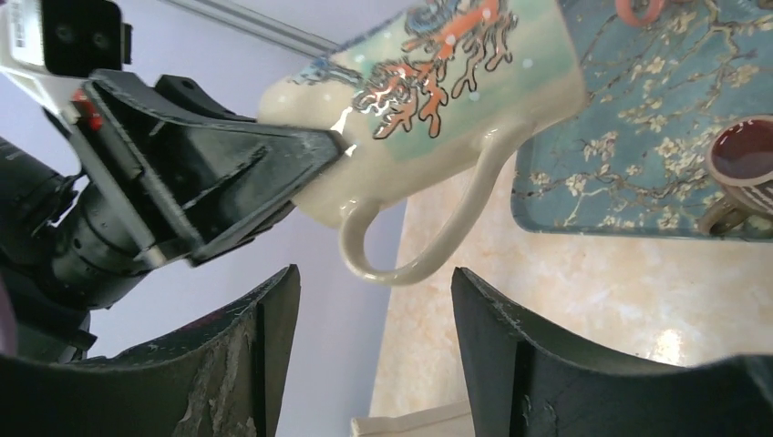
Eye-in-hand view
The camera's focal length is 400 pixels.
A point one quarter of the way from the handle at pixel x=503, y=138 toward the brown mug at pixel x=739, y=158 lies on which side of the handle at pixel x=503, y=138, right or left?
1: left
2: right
2: right
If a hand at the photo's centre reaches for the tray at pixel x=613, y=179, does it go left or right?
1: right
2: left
1: right
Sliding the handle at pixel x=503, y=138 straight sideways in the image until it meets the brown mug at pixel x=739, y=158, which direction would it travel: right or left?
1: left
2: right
2: right
